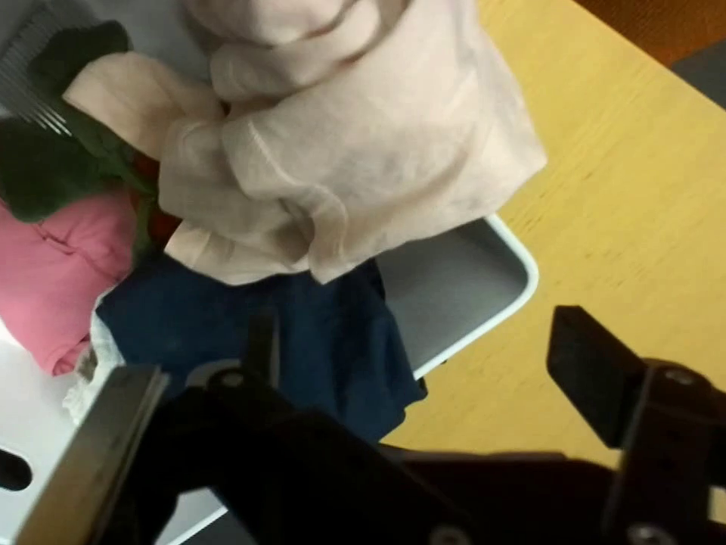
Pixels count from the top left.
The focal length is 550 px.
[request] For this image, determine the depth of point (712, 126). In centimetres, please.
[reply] around 47.9 cm
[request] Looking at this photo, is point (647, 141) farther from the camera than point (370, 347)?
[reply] yes
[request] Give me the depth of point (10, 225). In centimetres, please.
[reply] around 35.8 cm
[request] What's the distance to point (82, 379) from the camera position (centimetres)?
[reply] around 37.6 cm
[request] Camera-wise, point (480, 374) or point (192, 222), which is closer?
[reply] point (192, 222)
